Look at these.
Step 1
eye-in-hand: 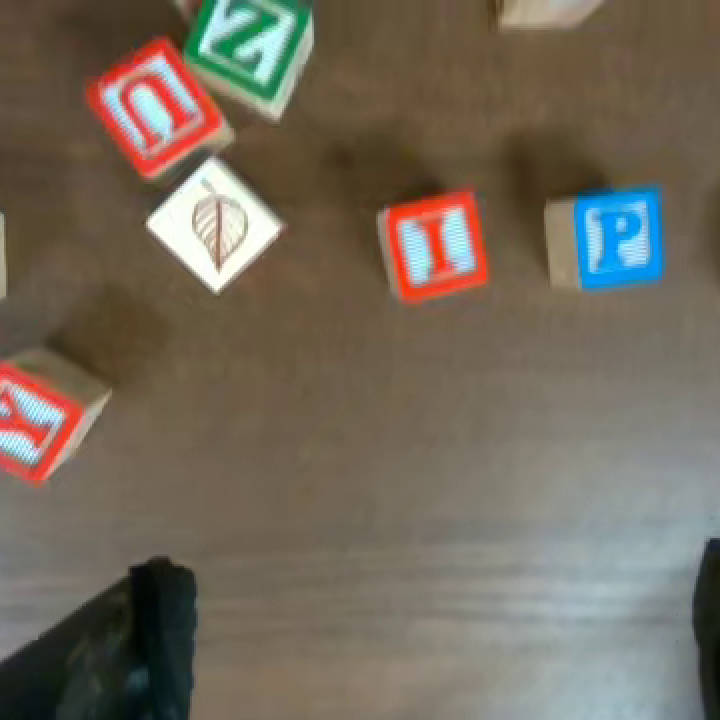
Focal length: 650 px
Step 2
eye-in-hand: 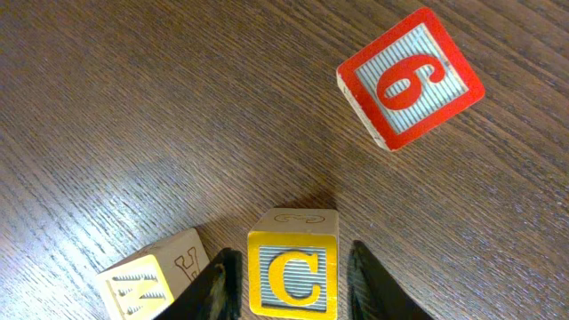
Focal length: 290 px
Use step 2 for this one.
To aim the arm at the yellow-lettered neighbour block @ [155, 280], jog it 4.7cm to the left and 1.4cm down.
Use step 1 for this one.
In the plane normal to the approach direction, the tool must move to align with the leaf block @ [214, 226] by 6.4cm to the left and 2.1cm up.
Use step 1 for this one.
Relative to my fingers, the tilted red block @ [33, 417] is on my left.
